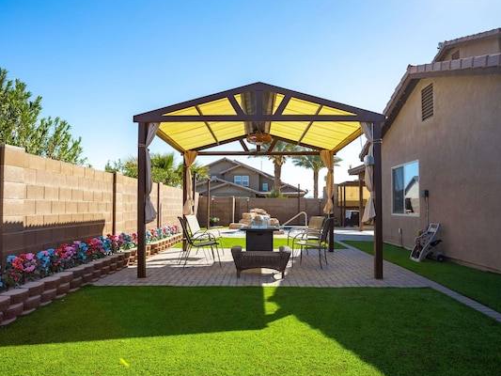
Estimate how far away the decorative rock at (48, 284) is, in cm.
435.4
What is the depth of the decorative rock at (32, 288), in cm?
402.3
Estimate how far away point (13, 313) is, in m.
3.564
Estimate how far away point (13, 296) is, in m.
3.716
